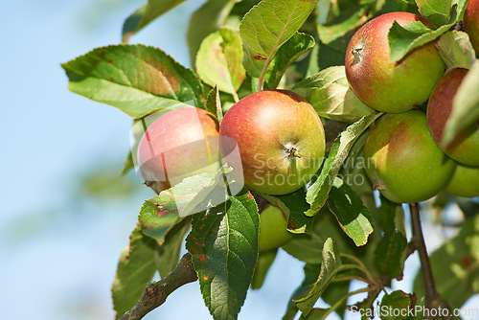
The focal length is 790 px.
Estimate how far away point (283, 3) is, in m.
0.468
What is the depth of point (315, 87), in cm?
51.0
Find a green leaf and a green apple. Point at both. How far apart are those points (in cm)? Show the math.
Green leaf: pixel (133, 80), depth ≈ 54.3 cm
Green apple: pixel (276, 140), depth ≈ 47.3 cm
Gap across the image ≈ 10.4 cm
Depth gap = 54.3 − 47.3 = 7.0 cm
Total distance = √(gap across the image² + depth gap²) = √(10.4² + 7.0²) = 12.5 cm
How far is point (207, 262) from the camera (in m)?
0.476
